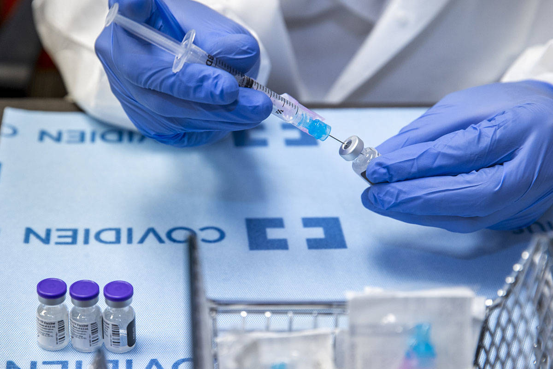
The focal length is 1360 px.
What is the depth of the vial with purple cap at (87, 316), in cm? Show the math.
Endpoints: (83, 279), (87, 352)
True size ≈ 3.9 cm
Apparent size = sqrt((87 - 83)^2 + (352 - 279)^2) = 73 px
Distance = focal length * true size / apparent size = 1360 * 3.9 / 73 = 72.7 cm
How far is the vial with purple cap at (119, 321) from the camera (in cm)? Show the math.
Endpoints: (118, 280), (120, 353)
True size ≈ 3.9 cm
Apparent size = sqrt((120 - 118)^2 + (353 - 280)^2) = 73 px
Distance = focal length * true size / apparent size = 1360 * 3.9 / 73 = 72.7 cm
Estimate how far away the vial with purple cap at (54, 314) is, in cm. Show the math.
Endpoints: (51, 278), (53, 350)
True size ≈ 3.9 cm
Apparent size = sqrt((53 - 51)^2 + (350 - 278)^2) = 72 px
Distance = focal length * true size / apparent size = 1360 * 3.9 / 72 = 73.7 cm
